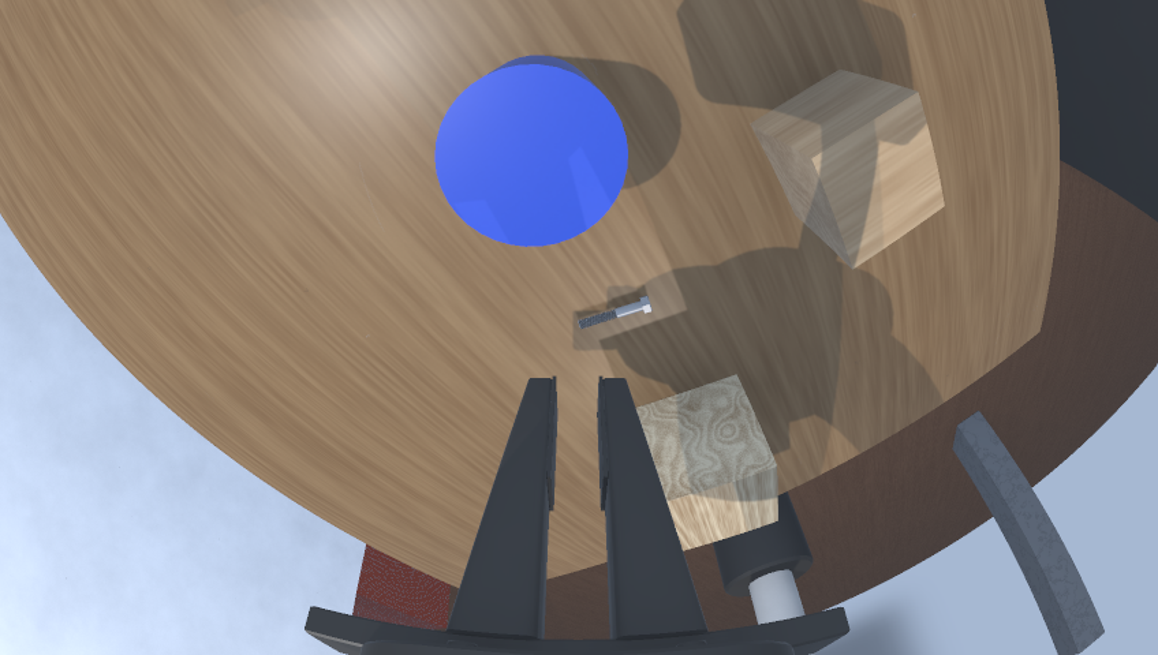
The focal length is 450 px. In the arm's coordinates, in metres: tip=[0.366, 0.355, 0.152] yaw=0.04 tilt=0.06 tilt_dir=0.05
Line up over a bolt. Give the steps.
Bolt: at (617, 313)
Going straight down, the gripper lands at: (567, 284)
Error right in the picture: about 0.020 m
Error up in the picture: about -0.011 m
Picture right, in the arm's axes = (cos(yaw), sin(yaw)) = (cos(0.04), sin(0.04)) = (0.999, 0.040)
Picture up, in the arm's axes = (-sin(yaw), cos(yaw)) = (-0.040, 0.999)
Move = error right * picture right + error up * picture up = 0.020 * (0.999, 0.040) + (-0.011) * (-0.040, 0.999) = (0.020, -0.010) m
New position = tip + move = (0.366, 0.355) + (0.020, -0.010) = (0.386, 0.345) m
Distance to move = sqrt(0.020^2 + (-0.010)^2) = 0.022 m
Lined up to begin with (within 0.02 m)? 0.022 >= 0.02, so no
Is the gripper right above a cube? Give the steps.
Cube: at (712, 461)
Going straight down, the gripper lands at: (567, 284)
Error right in the picture: about 0.058 m
Error up in the picture: about -0.061 m
Picture right, in the arm's axes = (cos(yaw), sin(yaw)) = (cos(0.04), sin(0.04)) = (0.999, 0.040)
Picture up, in the arm's axes = (-sin(yaw), cos(yaw)) = (-0.040, 0.999)
Move = error right * picture right + error up * picture up = 0.058 * (0.999, 0.040) + (-0.061) * (-0.040, 0.999) = (0.060, -0.059) m
New position = tip + move = (0.366, 0.355) + (0.060, -0.059) = (0.426, 0.296) m
Distance to move = sqrt(0.060^2 + (-0.059)^2) = 0.084 m
Lined up (within 0.02 m)? 0.084 >= 0.02, so no
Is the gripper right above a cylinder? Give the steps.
Cylinder: at (531, 153)
Going straight down, the gripper lands at: (567, 284)
Error right in the picture: about -0.009 m
Error up in the picture: about 0.065 m
Picture right, in the arm's axes = (cos(yaw), sin(yaw)) = (cos(0.04), sin(0.04)) = (0.999, 0.040)
Picture up, in the arm's axes = (-sin(yaw), cos(yaw)) = (-0.040, 0.999)
Move = error right * picture right + error up * picture up = -0.009 * (0.999, 0.040) + 0.065 * (-0.040, 0.999) = (-0.012, 0.065) m
New position = tip + move = (0.366, 0.355) + (-0.012, 0.065) = (0.354, 0.420) m
Distance to move = sqrt((-0.012)^2 + 0.065^2) = 0.066 m
Lined up (within 0.02 m)? 0.066 >= 0.02, so no
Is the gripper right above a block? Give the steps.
Block: at (854, 161)
Going straight down, the gripper lands at: (567, 284)
Error right in the picture: about 0.078 m
Error up in the picture: about 0.065 m
Picture right, in the arm's axes = (cos(yaw), sin(yaw)) = (cos(0.04), sin(0.04)) = (0.999, 0.040)
Picture up, in the arm's axes = (-sin(yaw), cos(yaw)) = (-0.040, 0.999)
Move = error right * picture right + error up * picture up = 0.078 * (0.999, 0.040) + 0.065 * (-0.040, 0.999) = (0.075, 0.068) m
New position = tip + move = (0.366, 0.355) + (0.075, 0.068) = (0.441, 0.423) m
Distance to move = sqrt(0.075^2 + 0.068^2) = 0.101 m
Lined up (within 0.02 m)? 0.101 >= 0.02, so no
